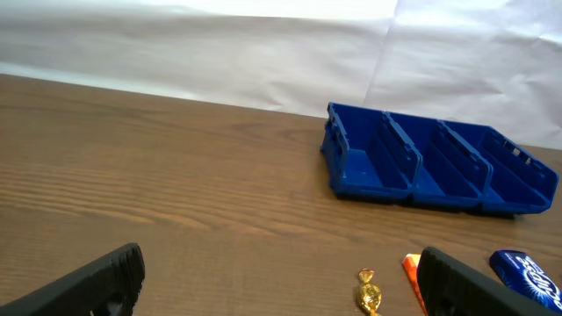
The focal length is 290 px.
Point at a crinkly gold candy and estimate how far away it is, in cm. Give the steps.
Pixel: (369, 290)
Opposite edges: (358, 291), (380, 292)
Apparent span = sqrt((380 - 358)^2 + (292 - 291)^2) = 22 px
Actual span: about 2.2 cm
Depth = focal length * actual span / apparent span = 290 * 2.2 / 22 = 29.0 cm
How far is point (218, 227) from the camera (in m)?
0.326
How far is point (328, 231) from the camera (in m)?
0.347
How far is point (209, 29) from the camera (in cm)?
52.2
